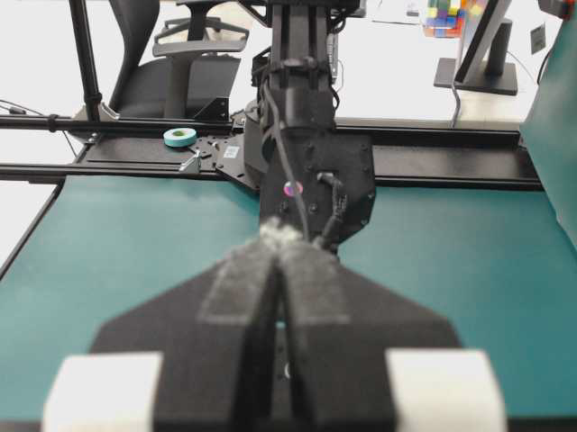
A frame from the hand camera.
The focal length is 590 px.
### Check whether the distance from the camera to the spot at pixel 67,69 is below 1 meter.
yes

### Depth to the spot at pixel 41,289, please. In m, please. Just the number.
0.406

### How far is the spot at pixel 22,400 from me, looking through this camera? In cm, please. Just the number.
32.1

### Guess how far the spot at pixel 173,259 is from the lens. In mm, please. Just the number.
442

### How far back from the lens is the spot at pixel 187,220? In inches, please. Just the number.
19.4

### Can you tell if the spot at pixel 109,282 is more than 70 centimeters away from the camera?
no

